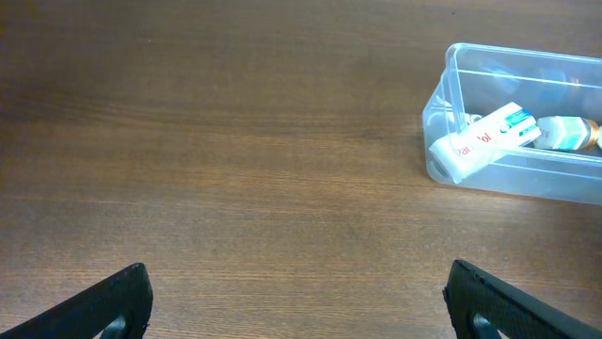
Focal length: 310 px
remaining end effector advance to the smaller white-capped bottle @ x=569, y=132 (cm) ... 26.6
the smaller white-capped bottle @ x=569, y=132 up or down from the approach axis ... down
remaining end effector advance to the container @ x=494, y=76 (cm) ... 29.0
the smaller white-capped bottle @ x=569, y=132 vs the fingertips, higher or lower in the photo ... higher
